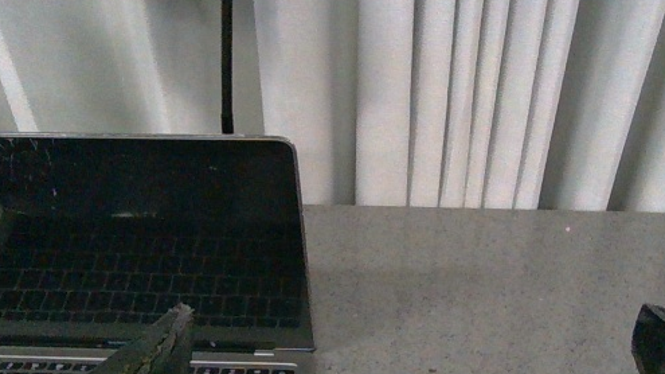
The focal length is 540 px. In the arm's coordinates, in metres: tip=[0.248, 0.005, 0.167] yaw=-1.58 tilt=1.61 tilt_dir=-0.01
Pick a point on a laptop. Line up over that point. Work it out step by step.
Laptop: pixel (85, 279)
Spot straight below the gripper: below the image
Offset right in the image ≈ -0.206 m
Offset up in the image ≈ 0.225 m
Image right, in the arm's axes = (cos(yaw), sin(yaw)) = (cos(-1.58), sin(-1.58)) = (-0.009, -1.000)
Image up, in the arm's axes = (-sin(yaw), cos(yaw)) = (1.000, -0.009)
Move = offset right × image right + offset up × image up = -0.206 × (-0.009, -1.000) + 0.225 × (1.000, -0.009) = (0.227, 0.204) m
Target = tip + move = (0.248, 0.005) + (0.227, 0.204) = (0.475, 0.209) m
Distance to move = √(0.227² + 0.204²) = 0.305 m
Already lined up (within 0.02 m)? 0.305 ≥ 0.02, so no
